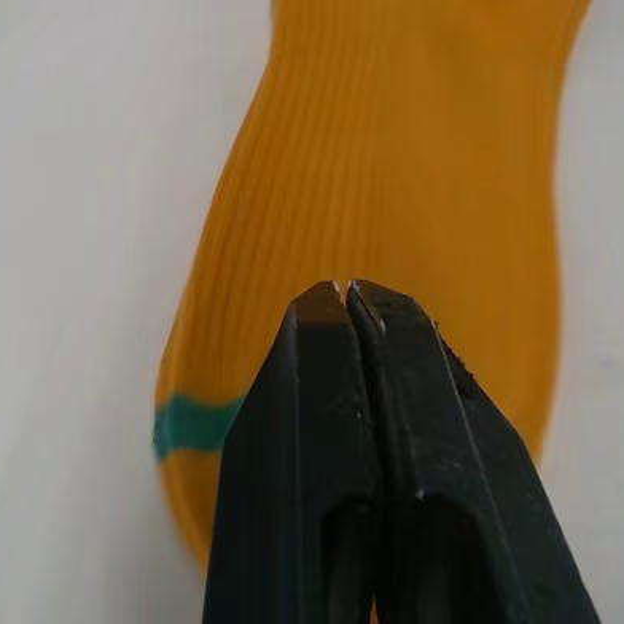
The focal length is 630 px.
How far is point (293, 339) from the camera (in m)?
0.07
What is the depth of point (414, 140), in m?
0.15
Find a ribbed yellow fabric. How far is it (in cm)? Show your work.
Position in the image: (392, 158)
Edge pixels: (236, 141), (551, 177)
Size in the image = √((551 − 236)² + (177 − 141)²) = 317 px
True size ≈ 7.6 cm
Depth = focal length × true size ÷ size in the image = 630 × 7.6 ÷ 317 = 15.1 cm
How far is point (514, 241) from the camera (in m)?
0.14
